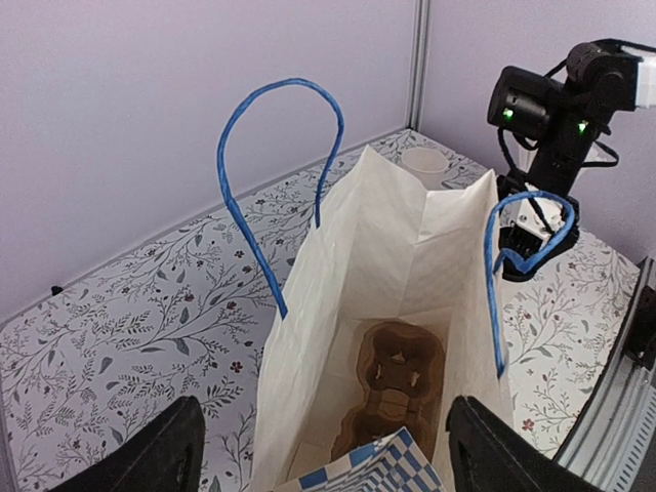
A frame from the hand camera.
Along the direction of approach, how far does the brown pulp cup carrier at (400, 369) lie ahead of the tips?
24.9 centimeters in the pointing direction.
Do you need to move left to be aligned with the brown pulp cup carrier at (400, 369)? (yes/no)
No.
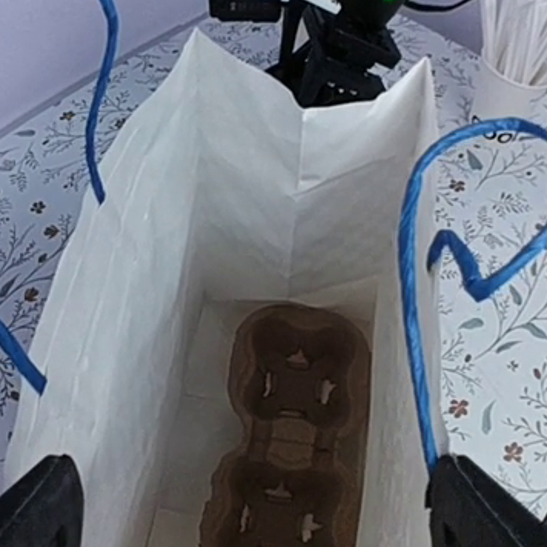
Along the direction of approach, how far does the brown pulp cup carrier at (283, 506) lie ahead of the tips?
16.8 centimeters in the pointing direction.
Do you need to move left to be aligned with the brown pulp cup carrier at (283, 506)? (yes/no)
No.
